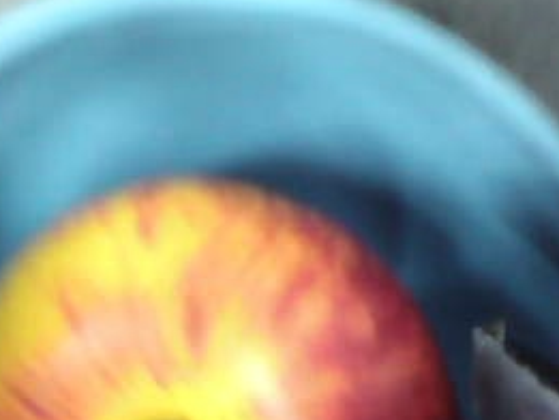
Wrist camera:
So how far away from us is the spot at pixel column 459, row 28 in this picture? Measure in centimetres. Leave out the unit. 18
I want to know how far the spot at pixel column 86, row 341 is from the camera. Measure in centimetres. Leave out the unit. 12
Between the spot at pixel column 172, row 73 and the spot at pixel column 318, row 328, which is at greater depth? spot at pixel column 172, row 73
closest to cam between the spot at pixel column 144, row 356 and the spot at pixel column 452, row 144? spot at pixel column 144, row 356
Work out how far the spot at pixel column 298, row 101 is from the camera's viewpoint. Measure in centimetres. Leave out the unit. 16
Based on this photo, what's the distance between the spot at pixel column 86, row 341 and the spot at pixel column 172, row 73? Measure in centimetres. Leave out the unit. 5
